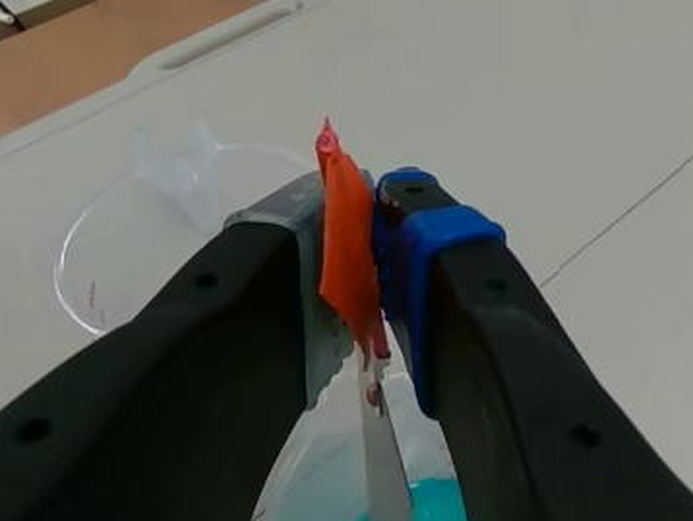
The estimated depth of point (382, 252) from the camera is 117 millimetres.
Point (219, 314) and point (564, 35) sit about 423 millimetres from each other.
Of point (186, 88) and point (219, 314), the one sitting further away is point (186, 88).
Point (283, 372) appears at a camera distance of 106 millimetres.
